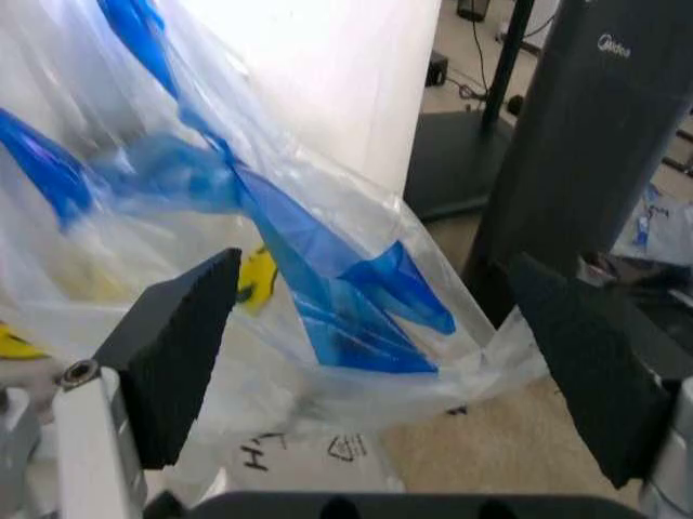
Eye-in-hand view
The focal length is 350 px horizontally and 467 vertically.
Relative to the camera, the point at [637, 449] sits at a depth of 2.9 inches.
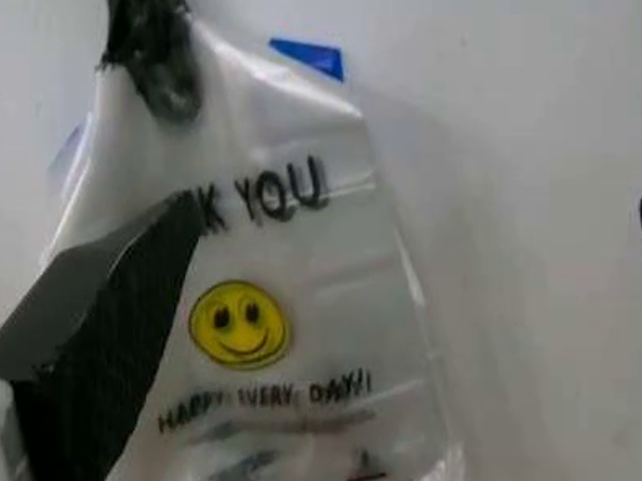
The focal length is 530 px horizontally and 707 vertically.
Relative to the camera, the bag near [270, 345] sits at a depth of 18.6 inches.
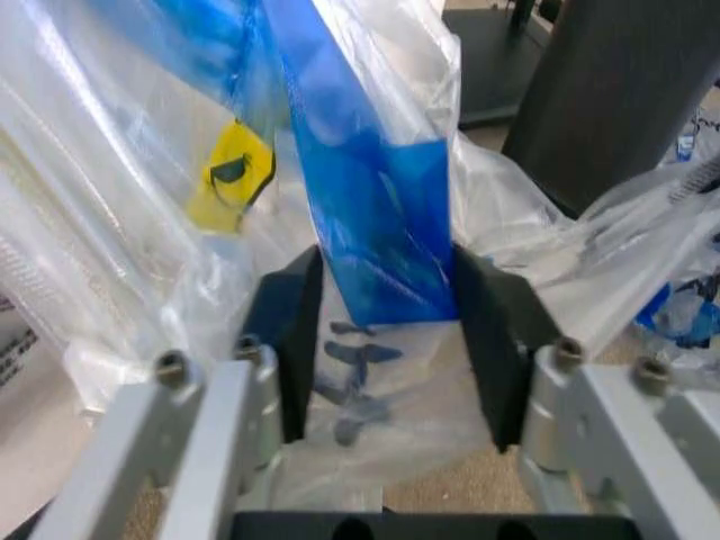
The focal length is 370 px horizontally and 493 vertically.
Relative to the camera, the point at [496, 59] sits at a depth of 41.5 inches.
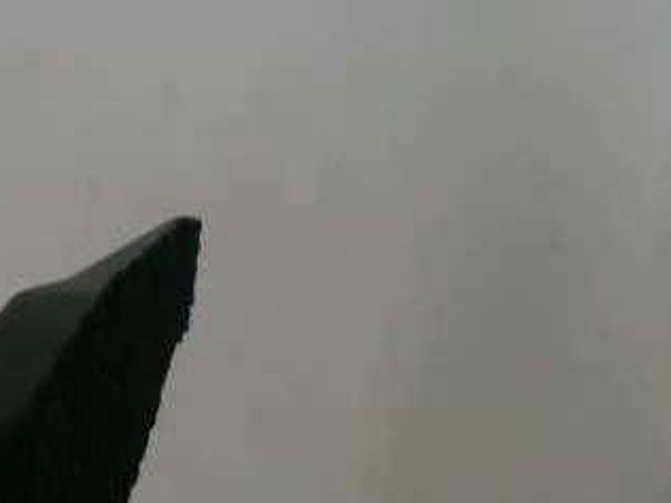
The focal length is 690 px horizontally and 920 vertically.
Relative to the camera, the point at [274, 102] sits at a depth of 18.9 inches.
